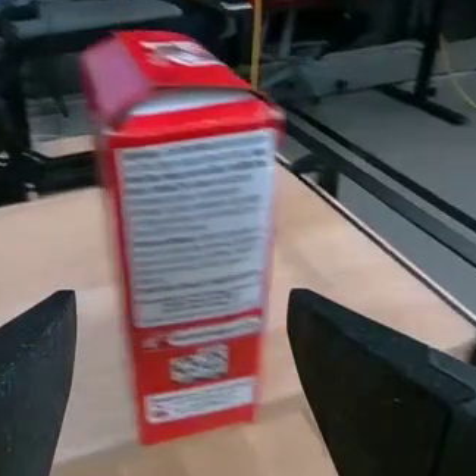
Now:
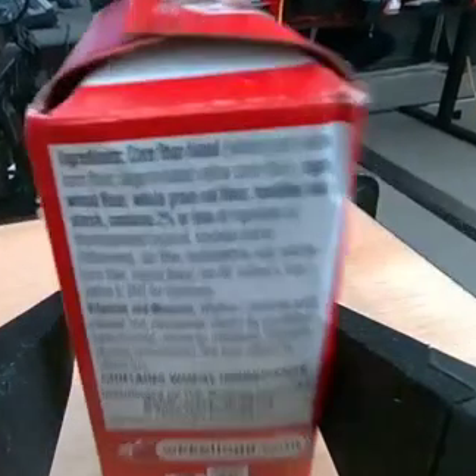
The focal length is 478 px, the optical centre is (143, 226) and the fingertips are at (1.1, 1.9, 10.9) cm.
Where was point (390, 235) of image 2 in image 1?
[329, 205]
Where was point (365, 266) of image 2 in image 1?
[310, 230]
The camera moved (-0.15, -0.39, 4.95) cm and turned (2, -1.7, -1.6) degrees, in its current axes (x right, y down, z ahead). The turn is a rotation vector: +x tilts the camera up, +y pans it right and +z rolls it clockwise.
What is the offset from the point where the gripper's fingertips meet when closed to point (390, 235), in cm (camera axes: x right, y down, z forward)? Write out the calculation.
In image 1: (329, 205)
Lens distortion: small
Without the rotation = (329, 205) rotated by (-2, 1.7, 1.6) degrees = (346, 227)
Parallax in x = 346 - 390 = -44 px
Pixels from centre = 346 - 143 = 203 px
Depth = (focal length * move right - pixels from centre * move ahead) / parallax = (478 * (-0.15) - 203 * 4.95) / (-44) = (-71.7 - 1004.85) / (-44) = -1076.55 / (-44) = 24.5 cm
Right of the camera = (x - centre x) * depth / focal length = (390 - 143) * 24.5 / 478 = 12.7 cm
Down from the camera = (y - centre y) * depth / focal length = (235 - 226) * 24.5 / 478 = 0.5 cm
Offset = (right, down, depth) - fingertips = (12.7, 0.5, 24.5) - (1.1, 1.9, 10.9) = (11.6, -1.4, 13.6) cm
Is that point where the fingertips would close? no
